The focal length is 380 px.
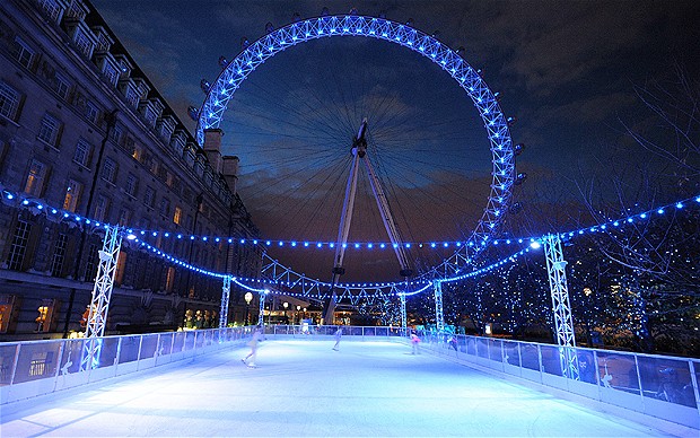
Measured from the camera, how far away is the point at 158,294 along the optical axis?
36031mm

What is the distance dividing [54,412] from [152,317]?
29266 millimetres

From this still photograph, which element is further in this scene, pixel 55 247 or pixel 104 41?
pixel 104 41

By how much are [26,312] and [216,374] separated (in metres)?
13.5

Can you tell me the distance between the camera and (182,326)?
41.3m

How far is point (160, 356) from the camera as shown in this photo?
53.3ft

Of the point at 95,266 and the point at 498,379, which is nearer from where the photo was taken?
the point at 498,379

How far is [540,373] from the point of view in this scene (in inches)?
514

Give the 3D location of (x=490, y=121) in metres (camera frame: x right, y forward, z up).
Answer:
(12.88, 34.94, 8.95)

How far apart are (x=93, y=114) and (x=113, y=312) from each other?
14.5m

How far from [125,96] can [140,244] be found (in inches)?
606

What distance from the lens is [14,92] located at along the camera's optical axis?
65.0 feet

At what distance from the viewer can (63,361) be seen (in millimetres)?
10180

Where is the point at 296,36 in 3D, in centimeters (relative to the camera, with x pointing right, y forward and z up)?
(-483, 3434, 1642)

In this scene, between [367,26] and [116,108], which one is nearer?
[116,108]

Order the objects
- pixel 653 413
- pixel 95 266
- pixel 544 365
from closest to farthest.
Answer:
1. pixel 653 413
2. pixel 544 365
3. pixel 95 266

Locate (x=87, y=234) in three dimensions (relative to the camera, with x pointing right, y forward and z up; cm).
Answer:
(-1786, 2594, -104)

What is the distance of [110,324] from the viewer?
2828cm

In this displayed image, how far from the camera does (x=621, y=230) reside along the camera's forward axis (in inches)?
751

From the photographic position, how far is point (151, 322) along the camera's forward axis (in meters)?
34.6

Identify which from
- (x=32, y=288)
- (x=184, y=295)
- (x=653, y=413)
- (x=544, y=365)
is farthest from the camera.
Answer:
(x=184, y=295)

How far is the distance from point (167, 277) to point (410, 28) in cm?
3384

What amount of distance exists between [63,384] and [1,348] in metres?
2.74
